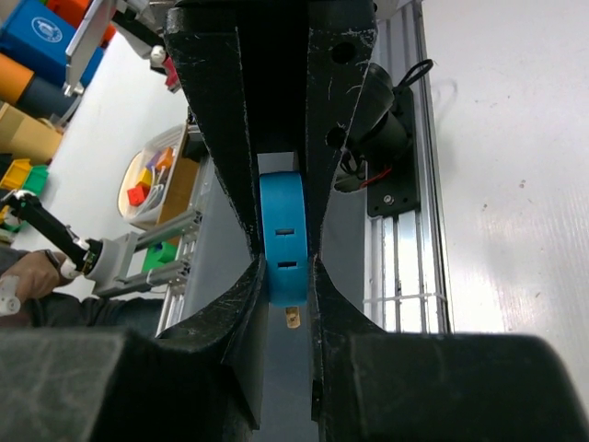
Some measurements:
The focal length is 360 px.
Operator: how far between the surface at <179, 199> and the surface at <333, 166>
A rough figure will do.
Robot: 108 cm
Operator: does the surface at <177, 71> sit closer to the lens than the surface at <133, 281> does
Robot: yes
Operator: Say which is more distant from the camera: the surface at <16, 169> or the surface at <179, 199>.
Robot: the surface at <16, 169>
Operator: Identify whichever of the surface at <175, 99> and the surface at <333, 166> lies farther from the camera.
Robot: the surface at <175, 99>
Operator: The surface at <133, 281> is how far from the surface at <175, 99>? A rough figure will do.
Robot: 92 cm
Operator: Say the depth of the surface at <30, 23>. A rough figure will do.
Robot: 194 cm
Operator: Distance between the surface at <16, 169> and the surface at <30, 23> please
A rough figure will do.
Robot: 82 cm
